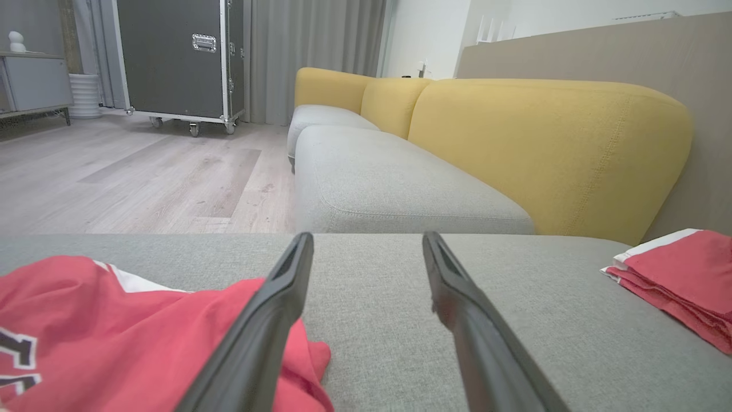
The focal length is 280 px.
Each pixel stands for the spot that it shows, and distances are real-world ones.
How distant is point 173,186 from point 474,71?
1.678 metres

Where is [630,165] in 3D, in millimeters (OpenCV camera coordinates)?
(585, -119, 598)

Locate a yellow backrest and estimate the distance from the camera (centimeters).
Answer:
(544, 143), 72.9 centimeters

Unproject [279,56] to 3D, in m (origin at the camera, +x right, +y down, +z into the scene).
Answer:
(-0.945, -1.765, 3.005)

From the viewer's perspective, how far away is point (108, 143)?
1.729m

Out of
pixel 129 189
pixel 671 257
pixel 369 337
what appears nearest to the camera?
pixel 369 337

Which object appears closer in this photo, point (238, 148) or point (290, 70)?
point (238, 148)

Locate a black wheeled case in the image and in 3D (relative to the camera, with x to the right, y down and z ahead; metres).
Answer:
[171,57], at (-1.390, -1.148, 1.923)

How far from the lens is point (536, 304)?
27.7 centimetres

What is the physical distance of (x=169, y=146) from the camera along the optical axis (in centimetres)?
186.0

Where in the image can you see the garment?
[680,274]

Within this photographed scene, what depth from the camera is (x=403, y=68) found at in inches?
98.18

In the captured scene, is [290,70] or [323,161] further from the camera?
[290,70]

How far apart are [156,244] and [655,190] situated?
100.4cm

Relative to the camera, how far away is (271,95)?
10.318ft

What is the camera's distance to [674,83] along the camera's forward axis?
2.279 feet

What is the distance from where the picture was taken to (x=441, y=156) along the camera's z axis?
121.8 centimetres

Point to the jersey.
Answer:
[115,338]

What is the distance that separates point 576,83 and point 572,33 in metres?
0.463

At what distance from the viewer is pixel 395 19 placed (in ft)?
8.997

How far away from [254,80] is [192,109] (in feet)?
3.860
